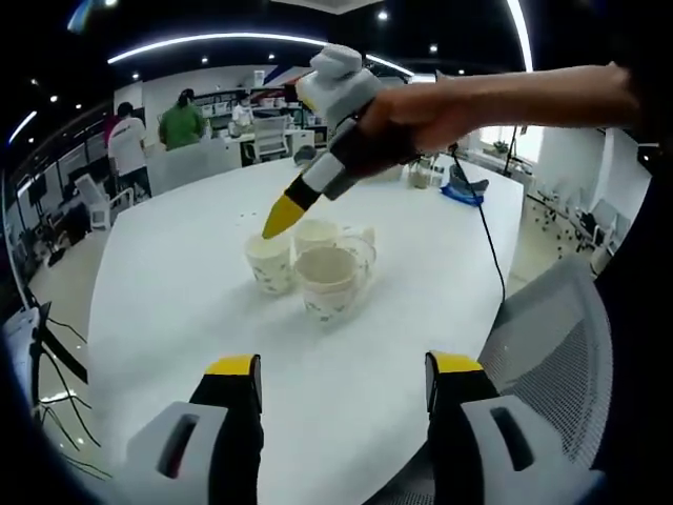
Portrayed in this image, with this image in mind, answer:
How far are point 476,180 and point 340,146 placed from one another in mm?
1253

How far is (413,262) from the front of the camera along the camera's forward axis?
431mm

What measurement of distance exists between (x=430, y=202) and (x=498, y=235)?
10.28 inches

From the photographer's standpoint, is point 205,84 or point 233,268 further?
point 205,84

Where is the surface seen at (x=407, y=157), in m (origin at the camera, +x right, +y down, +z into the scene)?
(0.068, -0.099, 0.211)

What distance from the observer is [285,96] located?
3.29 metres

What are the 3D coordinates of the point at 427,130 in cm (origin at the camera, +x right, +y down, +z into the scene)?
(8.1, -11.4, 17.7)

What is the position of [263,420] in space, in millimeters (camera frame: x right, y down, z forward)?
(-88, 187, 183)

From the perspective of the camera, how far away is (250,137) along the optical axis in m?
2.62

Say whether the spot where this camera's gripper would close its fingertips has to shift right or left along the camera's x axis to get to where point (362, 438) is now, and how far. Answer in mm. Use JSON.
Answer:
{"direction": "right", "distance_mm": 24}

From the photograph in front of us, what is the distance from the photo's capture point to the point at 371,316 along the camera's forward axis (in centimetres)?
31.9

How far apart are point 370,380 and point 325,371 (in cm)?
5.6

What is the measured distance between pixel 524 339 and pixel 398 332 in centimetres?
22.2

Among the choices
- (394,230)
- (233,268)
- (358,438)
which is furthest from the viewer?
(394,230)

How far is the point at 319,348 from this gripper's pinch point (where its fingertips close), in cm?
16.8

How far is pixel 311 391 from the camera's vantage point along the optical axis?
0.723 ft

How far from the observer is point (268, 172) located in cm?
92.1

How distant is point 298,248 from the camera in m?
0.34

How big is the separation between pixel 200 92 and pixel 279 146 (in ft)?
9.62

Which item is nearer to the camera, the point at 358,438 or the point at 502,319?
the point at 358,438

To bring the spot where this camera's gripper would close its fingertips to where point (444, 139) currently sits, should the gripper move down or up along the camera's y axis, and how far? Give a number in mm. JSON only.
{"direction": "up", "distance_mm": 157}

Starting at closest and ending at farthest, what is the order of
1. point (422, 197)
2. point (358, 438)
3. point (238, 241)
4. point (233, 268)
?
point (358, 438) < point (233, 268) < point (238, 241) < point (422, 197)

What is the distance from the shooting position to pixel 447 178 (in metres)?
0.92

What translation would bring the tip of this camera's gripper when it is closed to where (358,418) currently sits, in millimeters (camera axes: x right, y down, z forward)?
(20, 133, 71)

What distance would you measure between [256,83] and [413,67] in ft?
13.59

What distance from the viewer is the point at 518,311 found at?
0.969 ft

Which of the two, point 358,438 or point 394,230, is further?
point 394,230
